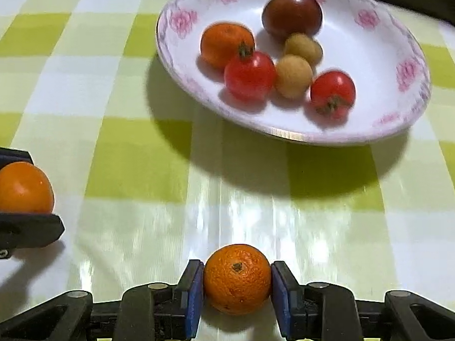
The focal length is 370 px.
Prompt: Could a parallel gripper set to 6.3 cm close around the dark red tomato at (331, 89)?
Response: Yes

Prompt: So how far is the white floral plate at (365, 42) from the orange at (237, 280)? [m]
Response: 0.214 m or so.

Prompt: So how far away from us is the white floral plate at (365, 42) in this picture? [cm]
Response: About 26.1 cm from the camera.

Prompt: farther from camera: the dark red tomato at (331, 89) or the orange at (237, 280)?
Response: Looks like the dark red tomato.

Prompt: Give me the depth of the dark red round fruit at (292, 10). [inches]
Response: Roughly 9.1 in.

